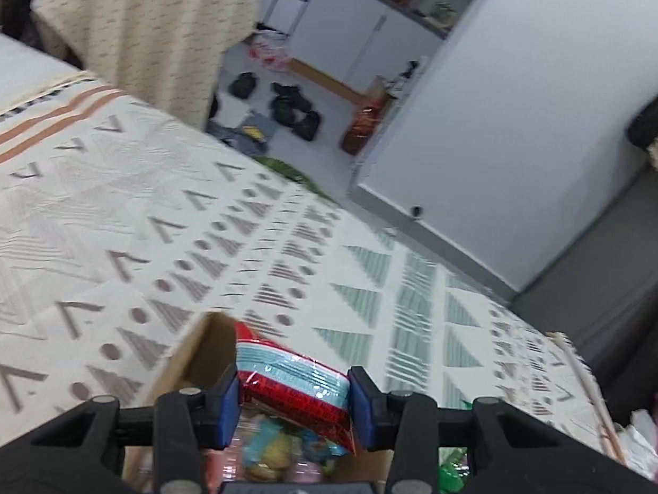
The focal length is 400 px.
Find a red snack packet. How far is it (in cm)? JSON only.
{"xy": [294, 389], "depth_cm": 12.9}
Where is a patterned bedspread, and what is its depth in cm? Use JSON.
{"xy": [37, 256], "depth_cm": 31.4}
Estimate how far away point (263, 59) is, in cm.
213.0
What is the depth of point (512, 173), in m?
1.31
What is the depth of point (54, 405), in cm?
24.2
